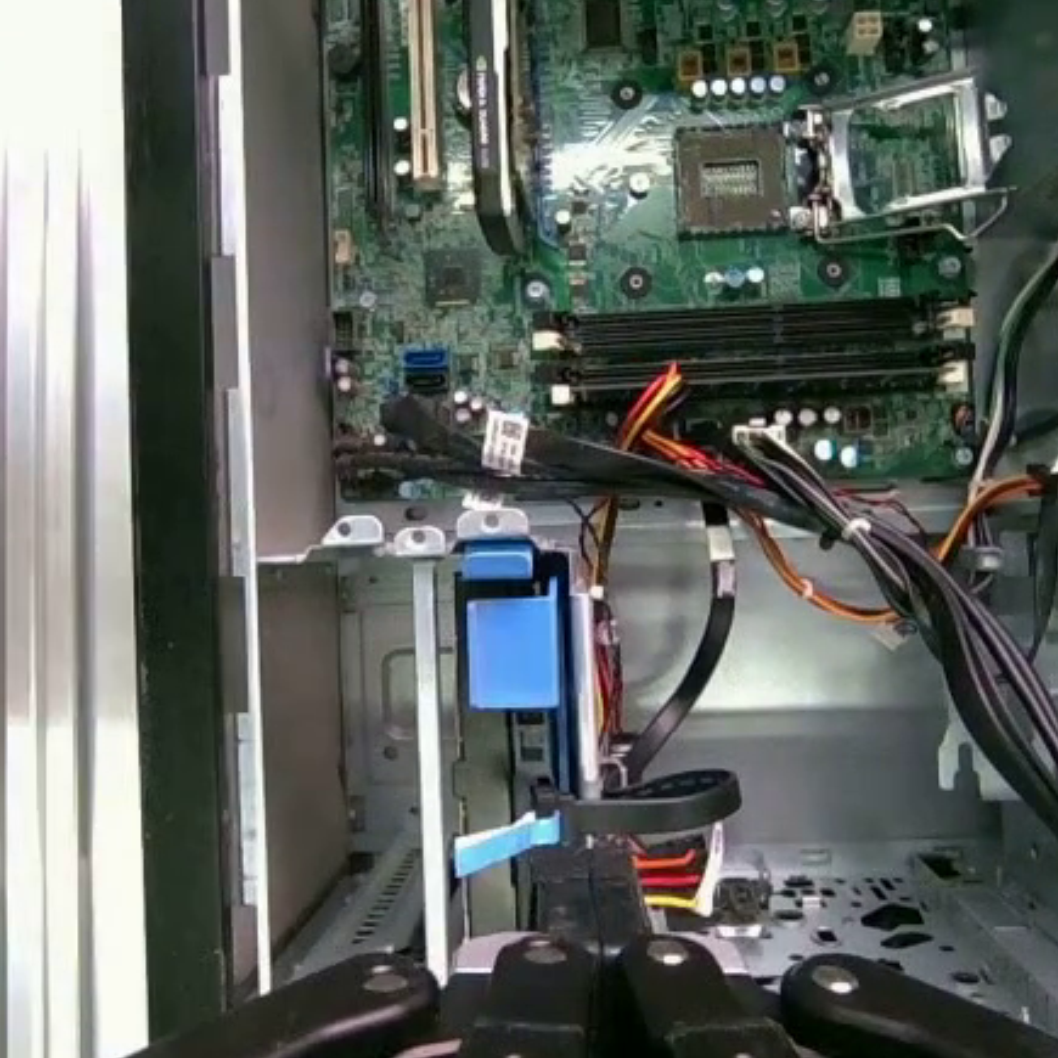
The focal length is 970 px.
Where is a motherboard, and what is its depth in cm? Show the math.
Location: (636, 144)
Edge pixels: (329, 197), (966, 197)
Apparent span = 966 - 329 = 637 px
Physical span ≈ 23.9 cm
Distance = focal length * physical span / apparent span = 970 * 23.9 / 637 = 36.4 cm
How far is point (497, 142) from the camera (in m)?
0.307
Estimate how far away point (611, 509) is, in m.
0.320
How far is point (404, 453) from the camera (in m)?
0.330
